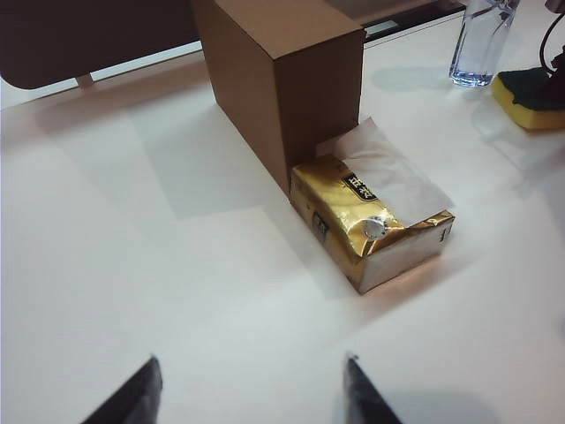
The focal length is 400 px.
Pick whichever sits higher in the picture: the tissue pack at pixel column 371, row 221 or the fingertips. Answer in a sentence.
The tissue pack at pixel column 371, row 221 is higher in the picture.
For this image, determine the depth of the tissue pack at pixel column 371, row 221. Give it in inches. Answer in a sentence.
The camera is 13.7 inches from the tissue pack at pixel column 371, row 221.
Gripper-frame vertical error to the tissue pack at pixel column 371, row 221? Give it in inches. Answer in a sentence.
The up/down move of the end effector in its own frame that lines it up with the tissue pack at pixel column 371, row 221 is 3.8 inches down.
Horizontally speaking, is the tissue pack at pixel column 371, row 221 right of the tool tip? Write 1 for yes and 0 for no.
1
